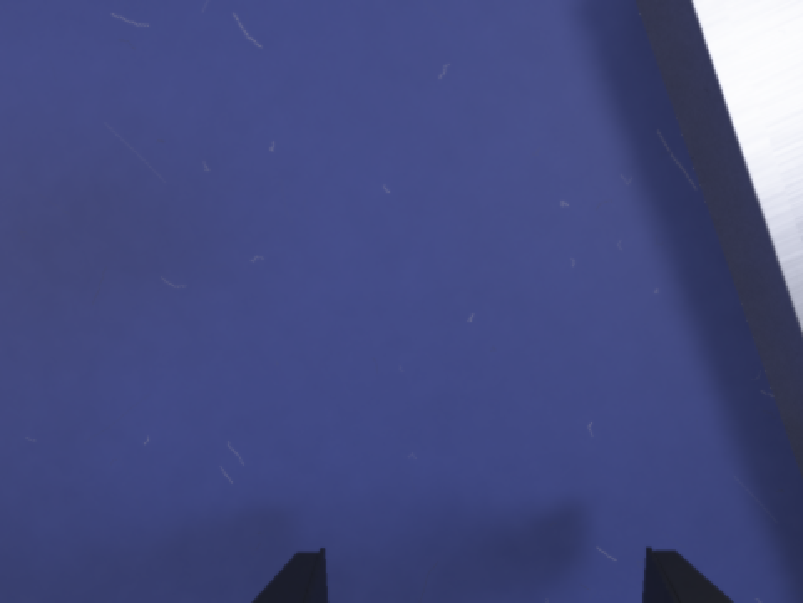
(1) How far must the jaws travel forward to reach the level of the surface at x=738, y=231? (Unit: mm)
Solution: 12 mm.
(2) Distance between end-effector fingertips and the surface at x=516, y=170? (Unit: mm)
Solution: 84 mm.
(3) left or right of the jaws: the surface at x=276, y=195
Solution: Left.
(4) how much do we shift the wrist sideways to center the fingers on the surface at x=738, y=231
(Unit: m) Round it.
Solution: Right by 0.05 m.
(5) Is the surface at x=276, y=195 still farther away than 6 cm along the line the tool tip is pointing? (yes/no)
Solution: No.
